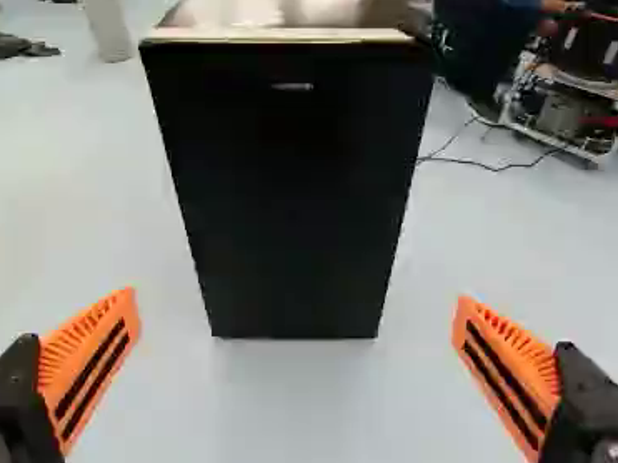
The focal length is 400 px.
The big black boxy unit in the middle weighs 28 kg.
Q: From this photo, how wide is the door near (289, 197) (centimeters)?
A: Around 43.1 cm across.
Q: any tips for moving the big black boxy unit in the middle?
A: Keep it upright, move it slowly
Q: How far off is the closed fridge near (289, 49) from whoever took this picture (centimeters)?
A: That's 58.4 cm.
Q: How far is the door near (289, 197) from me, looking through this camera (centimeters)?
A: I'd say 75.4 cm.
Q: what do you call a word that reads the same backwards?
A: A palindrome
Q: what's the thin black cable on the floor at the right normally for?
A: It carries power or data to equipment.
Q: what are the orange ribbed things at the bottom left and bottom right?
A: Gripper fingers
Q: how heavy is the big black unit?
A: 28 kg
